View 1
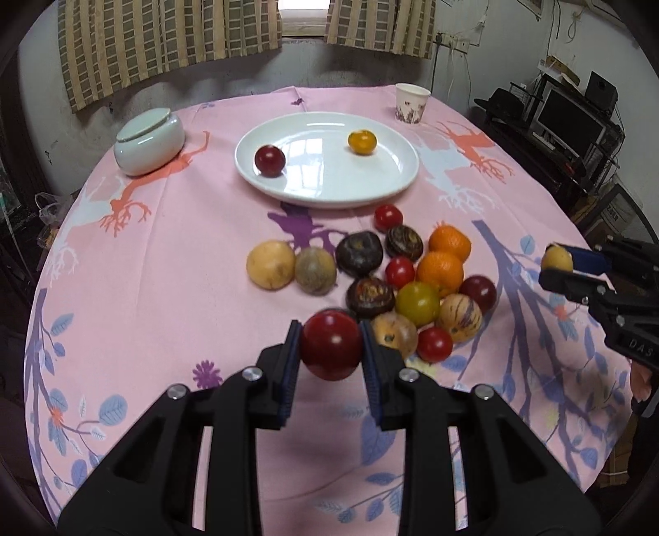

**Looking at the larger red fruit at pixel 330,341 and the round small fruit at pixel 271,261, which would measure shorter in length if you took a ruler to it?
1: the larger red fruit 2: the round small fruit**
1

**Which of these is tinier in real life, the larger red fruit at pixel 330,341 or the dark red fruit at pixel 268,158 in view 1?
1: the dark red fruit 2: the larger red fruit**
2

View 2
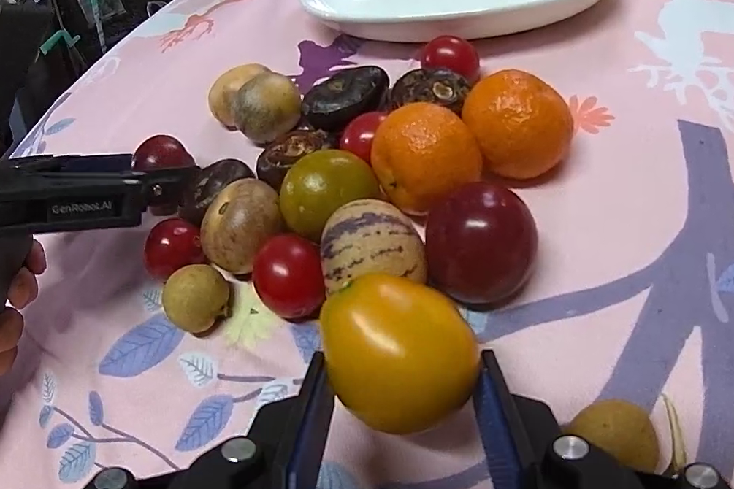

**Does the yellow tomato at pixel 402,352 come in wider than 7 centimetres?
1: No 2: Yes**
1

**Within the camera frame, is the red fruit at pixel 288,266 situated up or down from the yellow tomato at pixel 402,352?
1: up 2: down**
1

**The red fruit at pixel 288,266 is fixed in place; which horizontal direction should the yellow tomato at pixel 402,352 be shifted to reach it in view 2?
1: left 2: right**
1

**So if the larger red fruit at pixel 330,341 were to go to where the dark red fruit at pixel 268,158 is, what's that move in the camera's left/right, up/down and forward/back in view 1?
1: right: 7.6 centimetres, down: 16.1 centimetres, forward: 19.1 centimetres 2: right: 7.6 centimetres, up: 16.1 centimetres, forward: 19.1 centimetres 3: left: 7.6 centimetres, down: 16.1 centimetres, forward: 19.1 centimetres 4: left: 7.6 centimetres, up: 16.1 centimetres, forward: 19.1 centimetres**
4

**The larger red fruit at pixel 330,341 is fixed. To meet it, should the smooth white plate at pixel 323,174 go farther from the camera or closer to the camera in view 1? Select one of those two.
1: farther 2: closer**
2

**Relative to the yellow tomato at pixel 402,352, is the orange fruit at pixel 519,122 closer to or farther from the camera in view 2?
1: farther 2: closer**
1

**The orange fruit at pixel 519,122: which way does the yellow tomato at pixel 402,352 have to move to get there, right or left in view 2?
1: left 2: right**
2

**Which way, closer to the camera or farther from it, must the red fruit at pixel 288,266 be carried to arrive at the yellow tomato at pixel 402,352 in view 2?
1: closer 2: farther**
1

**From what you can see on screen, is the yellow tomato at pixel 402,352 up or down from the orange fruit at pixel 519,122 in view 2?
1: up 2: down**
2

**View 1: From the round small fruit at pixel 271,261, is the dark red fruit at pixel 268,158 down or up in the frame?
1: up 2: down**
1

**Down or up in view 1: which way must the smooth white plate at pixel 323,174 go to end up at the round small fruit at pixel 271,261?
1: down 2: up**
1

